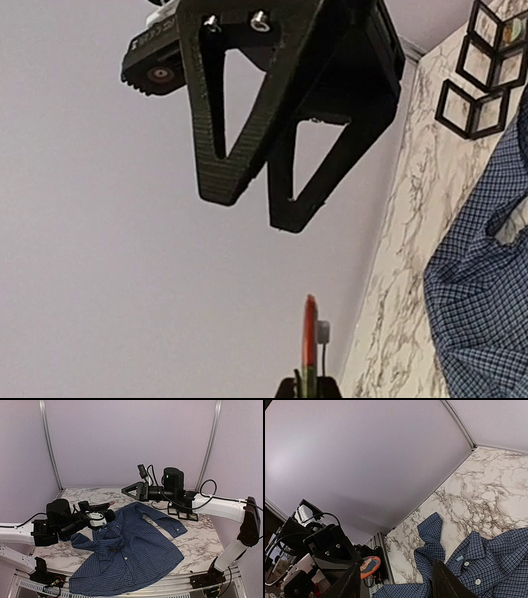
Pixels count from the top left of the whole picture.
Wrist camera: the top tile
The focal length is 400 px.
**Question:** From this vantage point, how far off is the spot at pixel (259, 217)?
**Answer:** It's roughly 0.698 meters from the lens.

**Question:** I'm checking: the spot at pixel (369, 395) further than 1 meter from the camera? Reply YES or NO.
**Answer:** NO

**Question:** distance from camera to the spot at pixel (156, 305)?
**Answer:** It's roughly 0.623 meters from the lens.

